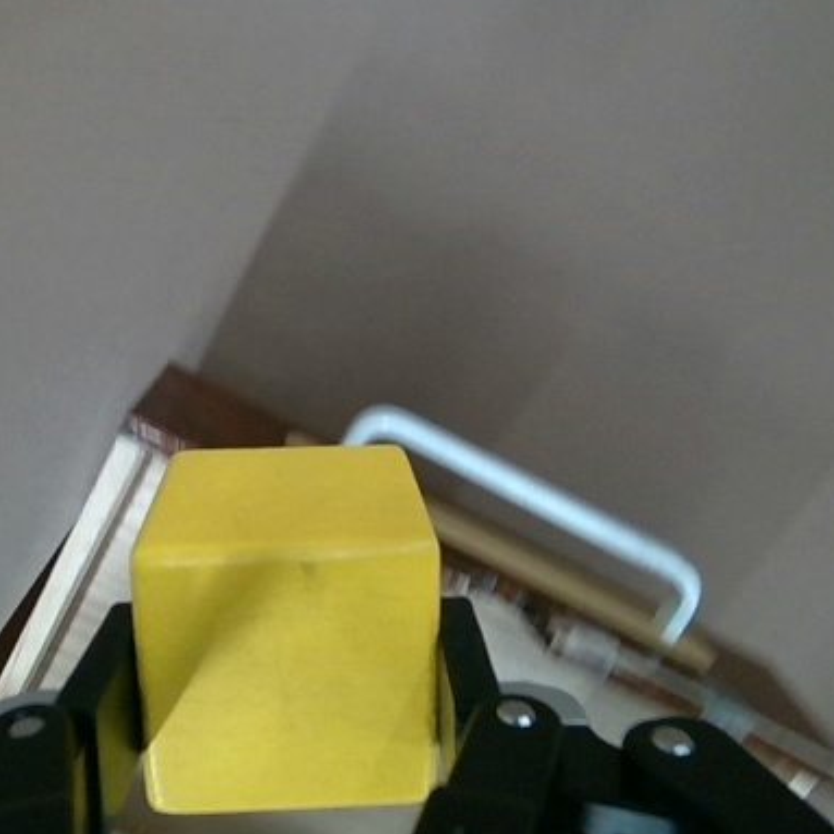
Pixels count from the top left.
grip width for the yellow block @ <281, 621>: 5 cm
closest to lens, the handle @ <528, 499> or the yellow block @ <281, 621>: the yellow block
the handle @ <528, 499>–the yellow block @ <281, 621> distance: 22 cm
